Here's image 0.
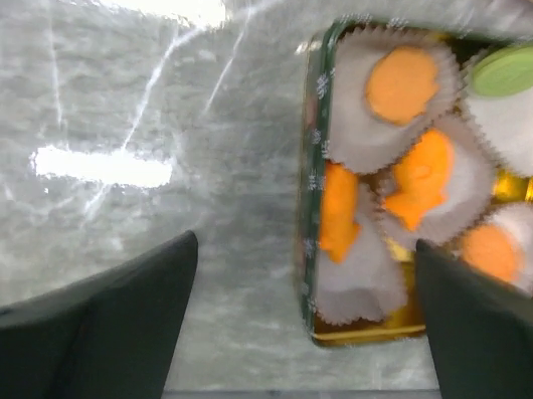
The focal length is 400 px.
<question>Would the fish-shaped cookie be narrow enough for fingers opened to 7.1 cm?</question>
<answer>yes</answer>
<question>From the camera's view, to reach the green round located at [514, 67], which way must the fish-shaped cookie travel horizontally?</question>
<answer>right</answer>
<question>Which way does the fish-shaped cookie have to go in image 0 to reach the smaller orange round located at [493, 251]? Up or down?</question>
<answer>down</answer>
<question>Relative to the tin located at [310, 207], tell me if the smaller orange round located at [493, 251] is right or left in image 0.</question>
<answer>right</answer>
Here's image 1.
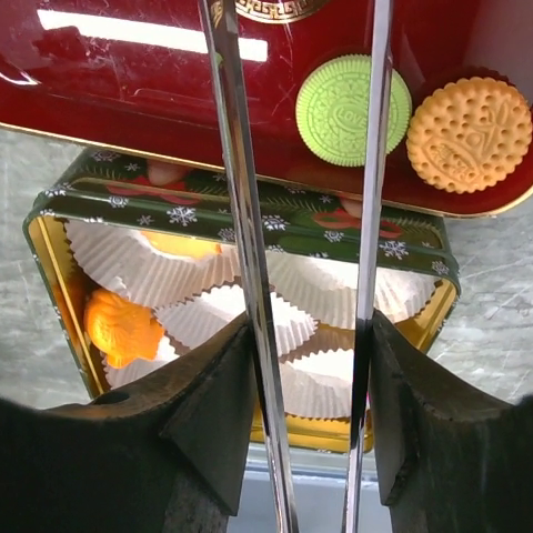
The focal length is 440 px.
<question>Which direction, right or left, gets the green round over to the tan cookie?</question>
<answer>right</answer>
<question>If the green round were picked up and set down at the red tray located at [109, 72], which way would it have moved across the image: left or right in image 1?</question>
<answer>left</answer>
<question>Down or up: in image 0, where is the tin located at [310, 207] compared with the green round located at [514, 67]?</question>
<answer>down</answer>
